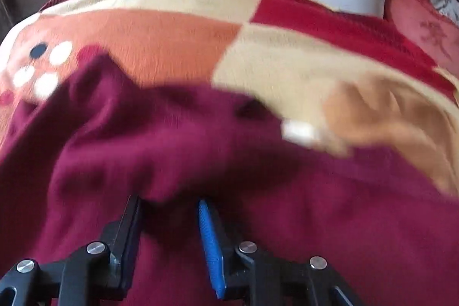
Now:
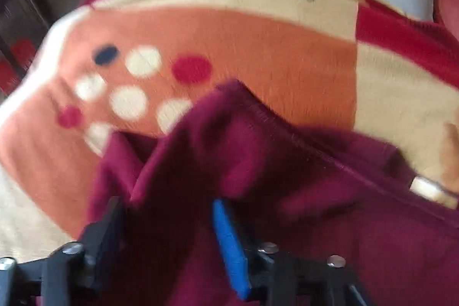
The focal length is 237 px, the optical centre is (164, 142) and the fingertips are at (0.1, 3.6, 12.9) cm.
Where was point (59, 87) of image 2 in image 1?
[3, 77]
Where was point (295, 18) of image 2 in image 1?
[189, 10]
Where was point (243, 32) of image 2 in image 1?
[137, 25]
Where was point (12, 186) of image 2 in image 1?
out of view
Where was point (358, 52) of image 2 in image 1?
[242, 30]
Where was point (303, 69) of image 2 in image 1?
[176, 45]
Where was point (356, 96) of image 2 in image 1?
[222, 61]
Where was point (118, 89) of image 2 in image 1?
[41, 75]
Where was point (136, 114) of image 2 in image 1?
[48, 92]
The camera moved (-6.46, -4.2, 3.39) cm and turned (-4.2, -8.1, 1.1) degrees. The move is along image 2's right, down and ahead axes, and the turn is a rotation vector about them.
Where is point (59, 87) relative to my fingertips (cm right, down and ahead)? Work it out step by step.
Match in image 1: (3, 77)
Lens distortion: too large to triangulate
Depth by eye ≈ 24.6 cm
Right of the camera ≈ -12.0 cm
Down from the camera ≈ -6.3 cm
Offset = (right, down, depth) - fingertips = (-12.0, -6.3, 24.6) - (0.1, 3.6, 12.9) = (-12.1, -9.9, 11.7) cm
Would closing now pinch that exact spot? no
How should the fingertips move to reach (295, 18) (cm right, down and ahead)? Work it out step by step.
Match in image 1: (189, 10)
Lens distortion: too large to triangulate
Depth by eye ≈ 16.7 cm
Right of the camera ≈ 11.7 cm
Down from the camera ≈ -11.2 cm
Offset = (right, down, depth) - fingertips = (11.7, -11.2, 16.7) - (0.1, 3.6, 12.9) = (11.6, -14.8, 3.8) cm
Would closing now pinch that exact spot? no
